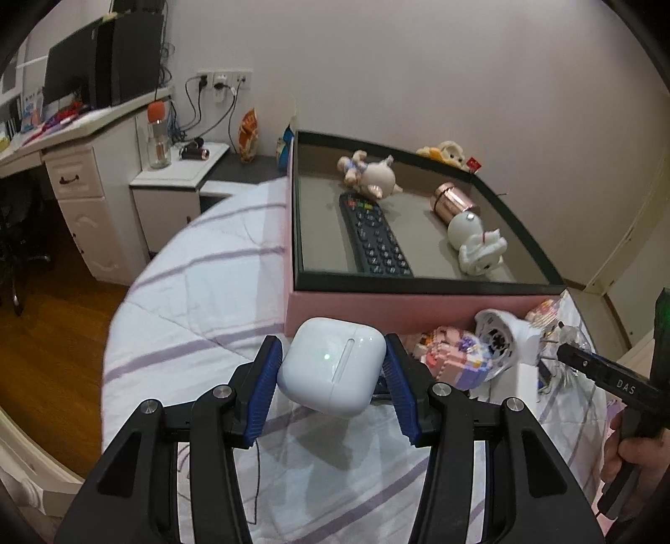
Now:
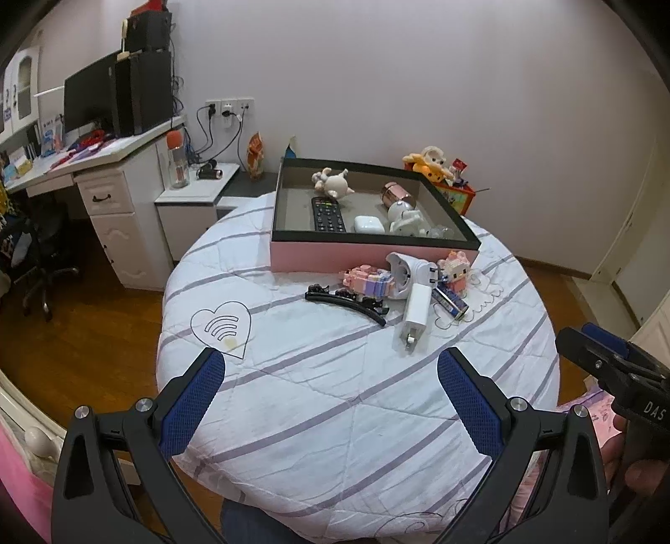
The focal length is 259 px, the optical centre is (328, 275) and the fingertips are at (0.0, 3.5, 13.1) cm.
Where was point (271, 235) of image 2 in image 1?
[291, 271]
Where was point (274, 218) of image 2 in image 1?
[291, 230]
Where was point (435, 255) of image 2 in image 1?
[523, 306]
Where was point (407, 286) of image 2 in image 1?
[502, 361]
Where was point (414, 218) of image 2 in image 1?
[498, 244]
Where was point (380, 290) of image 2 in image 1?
[481, 379]
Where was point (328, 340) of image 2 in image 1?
[401, 474]
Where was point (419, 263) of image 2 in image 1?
[525, 329]
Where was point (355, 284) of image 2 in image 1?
[443, 372]
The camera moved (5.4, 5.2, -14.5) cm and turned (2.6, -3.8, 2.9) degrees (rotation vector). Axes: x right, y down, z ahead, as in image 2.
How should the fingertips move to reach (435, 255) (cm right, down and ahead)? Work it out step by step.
Same point in image 1: (523, 306)
Lens distortion: too large to triangulate
Estimated depth ≈ 31.4 cm
Right of the camera ≈ 13.7 cm
Down from the camera ≈ -2.5 cm
From the fingertips = (right, down, depth) − fingertips = (13.7, -2.5, 31.4) − (0.0, 3.5, 13.1) = (13.7, -6.0, 18.3) cm
Between the fingers? no
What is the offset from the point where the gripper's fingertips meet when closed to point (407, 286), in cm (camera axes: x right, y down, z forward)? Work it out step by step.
Same point in image 1: (502, 361)
Lens distortion: too large to triangulate
Estimated depth ≈ 27.8 cm
Right of the camera ≈ 8.7 cm
Down from the camera ≈ 1.2 cm
From the fingertips = (right, down, depth) − fingertips = (8.7, 1.2, 27.8) − (0.0, 3.5, 13.1) = (8.7, -2.3, 14.7) cm
Between the fingers? no
